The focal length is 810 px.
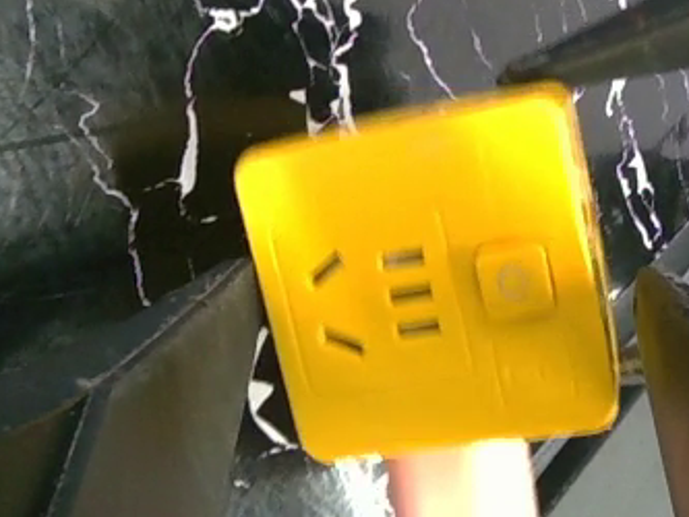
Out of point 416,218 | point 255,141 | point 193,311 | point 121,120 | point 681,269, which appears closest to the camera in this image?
point 193,311

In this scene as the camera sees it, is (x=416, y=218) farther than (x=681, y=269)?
No

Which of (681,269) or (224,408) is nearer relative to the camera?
(224,408)

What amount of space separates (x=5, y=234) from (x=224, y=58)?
5.7cm

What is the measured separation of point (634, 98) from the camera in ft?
0.968

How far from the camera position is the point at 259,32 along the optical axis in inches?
7.19

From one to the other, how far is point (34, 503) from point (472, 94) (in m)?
0.185

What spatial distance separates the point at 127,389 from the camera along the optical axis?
0.093m

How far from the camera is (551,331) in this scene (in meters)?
0.138

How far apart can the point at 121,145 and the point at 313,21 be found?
5.6cm

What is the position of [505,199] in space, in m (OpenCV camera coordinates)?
(0.027, -0.010, 0.135)

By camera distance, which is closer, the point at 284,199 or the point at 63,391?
the point at 63,391

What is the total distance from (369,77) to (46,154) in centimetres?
8.3

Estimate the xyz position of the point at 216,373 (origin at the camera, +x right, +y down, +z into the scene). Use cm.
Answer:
(-1.9, 1.7, 12.6)

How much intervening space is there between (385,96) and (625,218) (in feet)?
0.440

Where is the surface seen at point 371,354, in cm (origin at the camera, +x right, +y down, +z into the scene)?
(0.5, 1.7, 14.6)

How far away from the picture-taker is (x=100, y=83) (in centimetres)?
16.1

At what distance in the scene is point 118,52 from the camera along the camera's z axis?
16.3 cm

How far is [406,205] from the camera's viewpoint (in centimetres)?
13.9

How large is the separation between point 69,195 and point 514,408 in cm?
9.2

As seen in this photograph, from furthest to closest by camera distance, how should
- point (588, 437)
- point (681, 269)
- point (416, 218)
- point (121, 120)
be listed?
point (681, 269), point (588, 437), point (121, 120), point (416, 218)

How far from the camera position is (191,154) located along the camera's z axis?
0.175m

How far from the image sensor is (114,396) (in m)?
0.090
